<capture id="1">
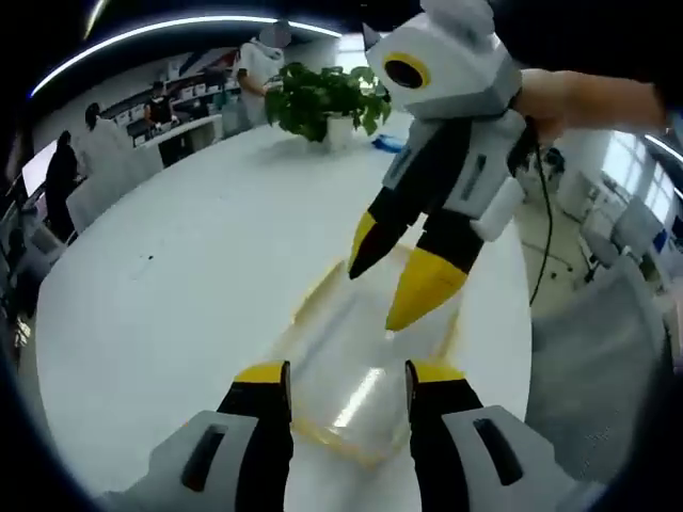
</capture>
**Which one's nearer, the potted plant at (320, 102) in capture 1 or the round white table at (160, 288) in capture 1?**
The round white table

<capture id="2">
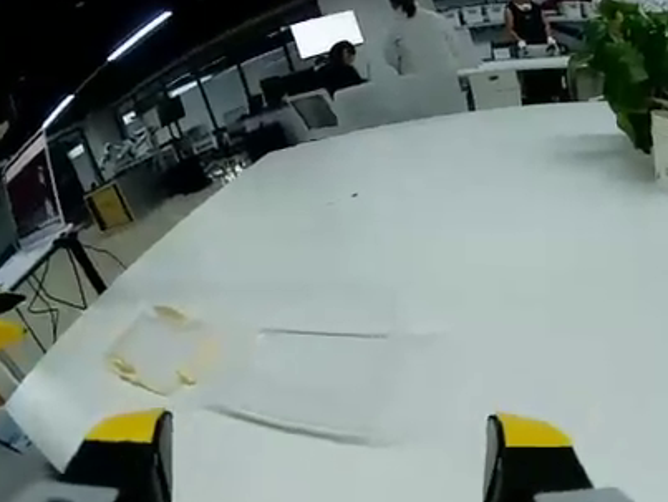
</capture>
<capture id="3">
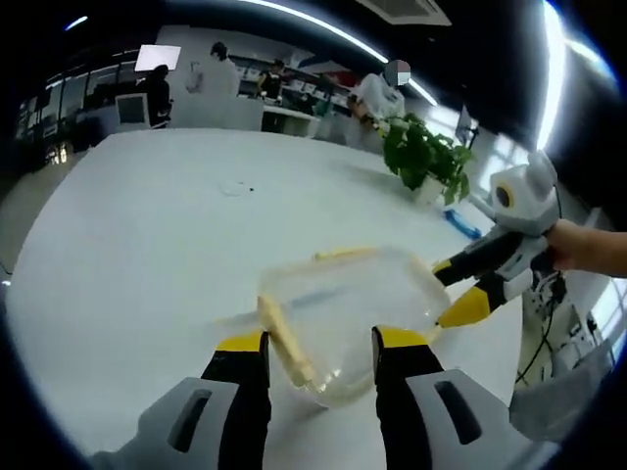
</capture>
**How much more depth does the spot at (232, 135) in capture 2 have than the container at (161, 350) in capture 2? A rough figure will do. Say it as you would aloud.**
Four hundred nine centimetres

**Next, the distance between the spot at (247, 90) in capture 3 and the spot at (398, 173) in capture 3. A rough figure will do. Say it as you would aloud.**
Four hundred thirty centimetres

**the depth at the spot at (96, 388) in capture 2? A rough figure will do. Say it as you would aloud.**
Thirty-five centimetres

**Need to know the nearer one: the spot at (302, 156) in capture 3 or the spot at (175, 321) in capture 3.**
The spot at (175, 321) in capture 3

